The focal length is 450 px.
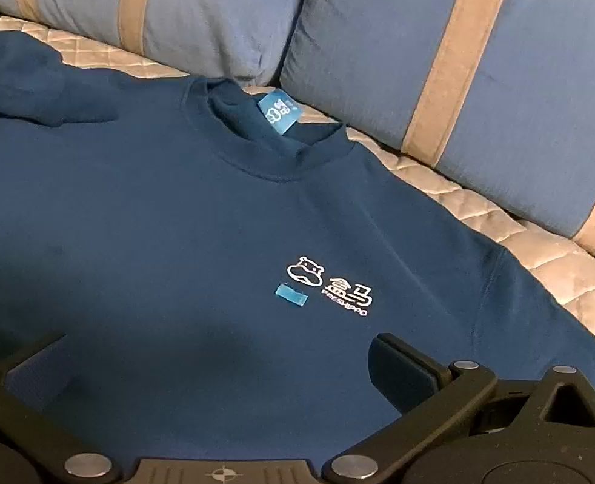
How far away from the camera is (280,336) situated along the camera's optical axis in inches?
10.62

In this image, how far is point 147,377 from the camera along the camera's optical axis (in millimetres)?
220

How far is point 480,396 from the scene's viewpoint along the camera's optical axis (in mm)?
80

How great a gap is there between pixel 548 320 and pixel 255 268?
23.8cm

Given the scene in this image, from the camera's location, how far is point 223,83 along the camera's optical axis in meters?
0.46

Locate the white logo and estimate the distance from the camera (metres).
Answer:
[331, 283], 0.317 metres

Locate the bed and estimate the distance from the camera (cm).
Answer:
[458, 198], 44.8 cm

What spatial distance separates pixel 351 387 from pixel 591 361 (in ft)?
0.69

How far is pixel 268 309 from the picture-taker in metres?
0.28

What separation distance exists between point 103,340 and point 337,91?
14.26 inches

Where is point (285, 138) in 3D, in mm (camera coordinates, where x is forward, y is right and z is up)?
(414, -10, 95)

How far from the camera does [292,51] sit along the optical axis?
0.48 meters

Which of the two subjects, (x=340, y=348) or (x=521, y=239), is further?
(x=521, y=239)

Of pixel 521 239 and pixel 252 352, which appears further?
pixel 521 239

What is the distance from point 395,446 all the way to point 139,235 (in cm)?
25.8

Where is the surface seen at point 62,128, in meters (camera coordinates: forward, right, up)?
(0.339, -0.196, 0.097)

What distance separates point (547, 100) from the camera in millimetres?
389

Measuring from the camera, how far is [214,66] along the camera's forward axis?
0.50 m

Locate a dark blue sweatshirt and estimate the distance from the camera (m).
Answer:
(119, 241), 0.282 m

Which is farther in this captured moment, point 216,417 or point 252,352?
point 252,352
